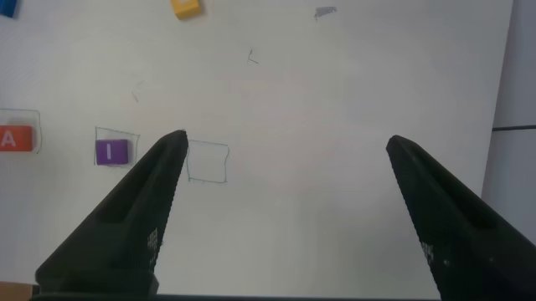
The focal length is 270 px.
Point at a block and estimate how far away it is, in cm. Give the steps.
Position in the image: (112, 149)
Edge pixels: (96, 152), (127, 152)
Span in the image = 127 - 96 = 31 px
True span: about 3.4 cm
Depth = focal length * true span / span in the image = 270 * 3.4 / 31 = 29.6 cm
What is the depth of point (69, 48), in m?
0.316
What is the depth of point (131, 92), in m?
0.324
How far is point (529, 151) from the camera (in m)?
0.324
